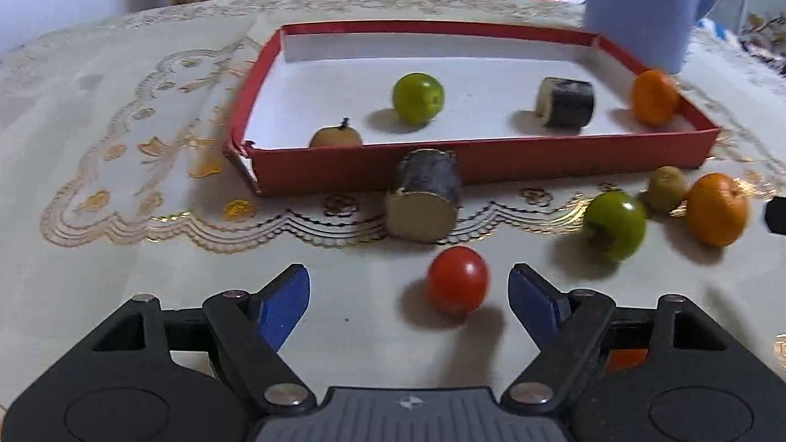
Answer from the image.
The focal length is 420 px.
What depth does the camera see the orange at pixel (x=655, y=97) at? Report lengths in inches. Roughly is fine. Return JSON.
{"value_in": 11}
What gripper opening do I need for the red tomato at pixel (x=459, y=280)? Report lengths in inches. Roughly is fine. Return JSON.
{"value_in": 1}
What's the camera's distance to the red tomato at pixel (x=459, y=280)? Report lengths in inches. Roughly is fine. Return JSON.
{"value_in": 6}
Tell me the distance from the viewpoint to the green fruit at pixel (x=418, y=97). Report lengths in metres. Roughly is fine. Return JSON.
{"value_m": 0.26}
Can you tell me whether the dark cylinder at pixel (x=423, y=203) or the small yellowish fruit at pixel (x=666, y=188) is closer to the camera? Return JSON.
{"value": "dark cylinder"}
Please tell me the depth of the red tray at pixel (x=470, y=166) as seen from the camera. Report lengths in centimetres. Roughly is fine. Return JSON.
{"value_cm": 22}
